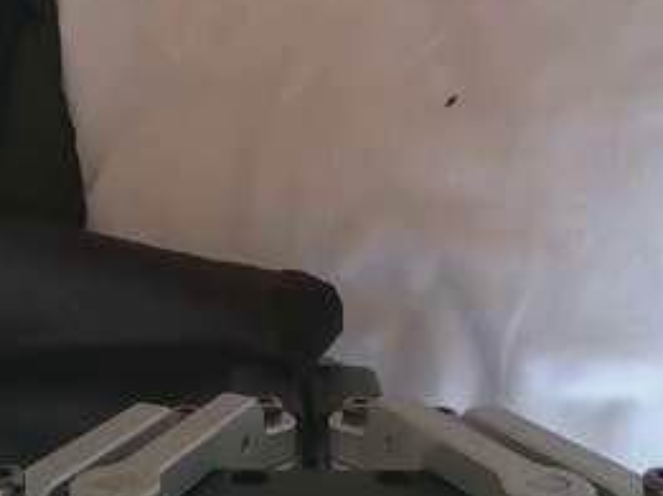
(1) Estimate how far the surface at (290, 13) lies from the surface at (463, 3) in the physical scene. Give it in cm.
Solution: About 7.0 centimeters.
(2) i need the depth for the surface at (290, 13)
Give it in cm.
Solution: 32.2 centimeters.
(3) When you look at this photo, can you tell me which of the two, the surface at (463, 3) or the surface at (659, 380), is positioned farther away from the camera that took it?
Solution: The surface at (463, 3).
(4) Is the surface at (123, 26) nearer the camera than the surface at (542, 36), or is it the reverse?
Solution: The surface at (542, 36), by the look of it.
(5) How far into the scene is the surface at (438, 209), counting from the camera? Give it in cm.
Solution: Close to 25.8 centimeters.
